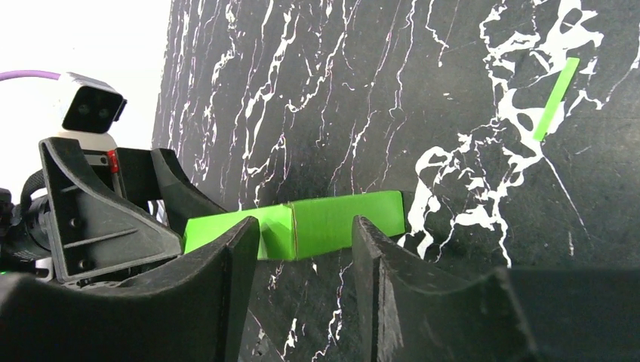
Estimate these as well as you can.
Input: How far from the tips of my gripper is the thin green strip @ (567, 72)? In metres, please. Reply in plain English.
Output: approx 0.128 meters
